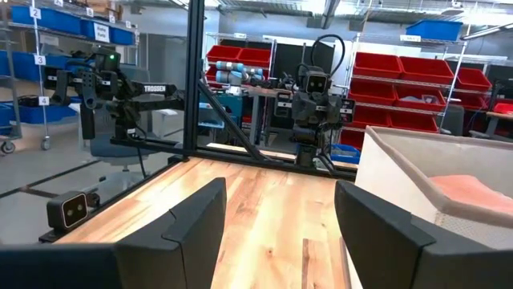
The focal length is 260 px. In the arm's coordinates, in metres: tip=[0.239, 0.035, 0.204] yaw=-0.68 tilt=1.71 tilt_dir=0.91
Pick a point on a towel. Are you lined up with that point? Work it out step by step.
Towel: at (469, 191)
Going straight down, the gripper lands: below the image
Error right in the image ≈ 0.269 m
Error up in the image ≈ 0.207 m
Image right, in the arm's axes = (cos(yaw), sin(yaw)) = (cos(-0.68), sin(-0.68)) = (0.778, -0.629)
Image up, in the arm's axes = (-sin(yaw), cos(yaw)) = (0.629, 0.778)
Move = error right × image right + error up × image up = 0.269 × (0.778, -0.629) + 0.207 × (0.629, 0.778) = (0.339, -0.008) m
New position = tip + move = (0.239, 0.035) + (0.339, -0.008) = (0.578, 0.027) m
Length of the move = √(0.339² + (-0.008)²) = 0.339 m
Lined up (within 0.02 m)? 0.339 ≥ 0.02, so no
